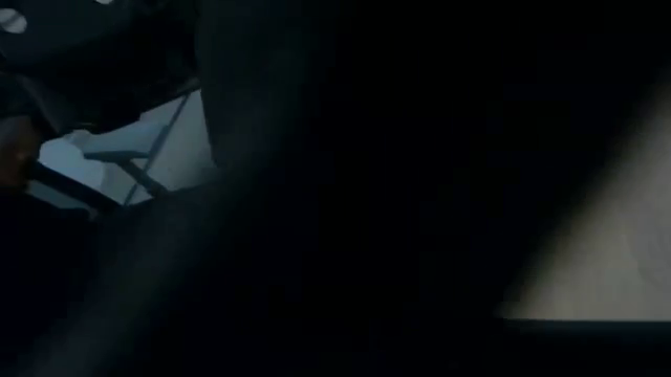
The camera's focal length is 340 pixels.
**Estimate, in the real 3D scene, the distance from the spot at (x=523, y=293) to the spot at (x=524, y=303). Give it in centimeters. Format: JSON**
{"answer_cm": 0.7}

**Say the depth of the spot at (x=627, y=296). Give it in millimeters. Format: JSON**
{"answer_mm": 233}

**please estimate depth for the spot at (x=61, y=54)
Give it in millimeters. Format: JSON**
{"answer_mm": 78}

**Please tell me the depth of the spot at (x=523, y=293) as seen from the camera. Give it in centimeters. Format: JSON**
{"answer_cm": 26.1}

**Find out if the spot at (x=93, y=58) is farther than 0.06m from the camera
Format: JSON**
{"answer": true}

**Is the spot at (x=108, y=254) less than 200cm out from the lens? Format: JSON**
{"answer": true}

